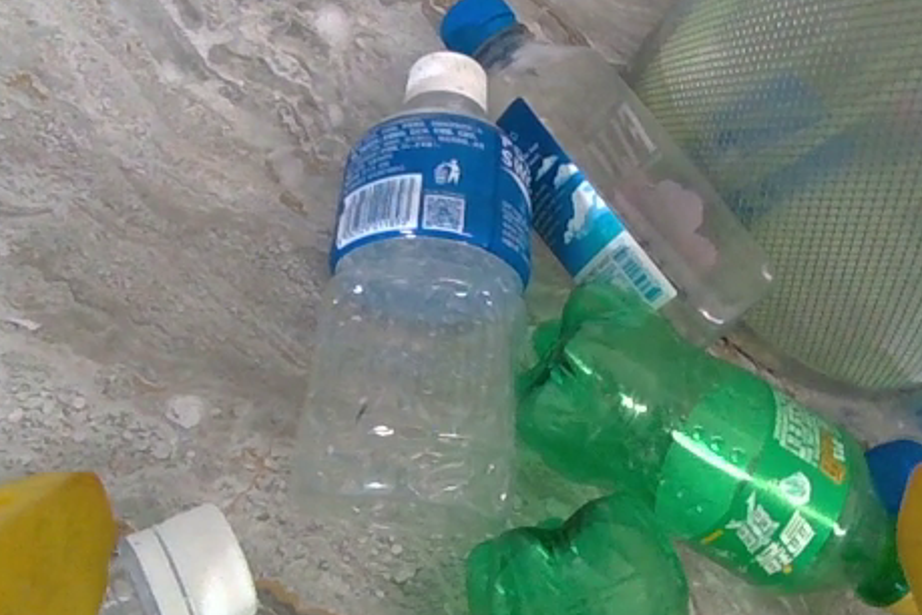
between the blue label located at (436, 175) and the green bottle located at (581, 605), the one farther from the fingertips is the blue label.
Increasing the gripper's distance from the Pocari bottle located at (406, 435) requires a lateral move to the right.
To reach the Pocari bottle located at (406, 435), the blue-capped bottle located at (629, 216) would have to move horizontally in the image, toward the left.
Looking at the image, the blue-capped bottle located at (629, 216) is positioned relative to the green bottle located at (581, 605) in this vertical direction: up.
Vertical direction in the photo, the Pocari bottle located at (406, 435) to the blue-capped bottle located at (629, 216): up.
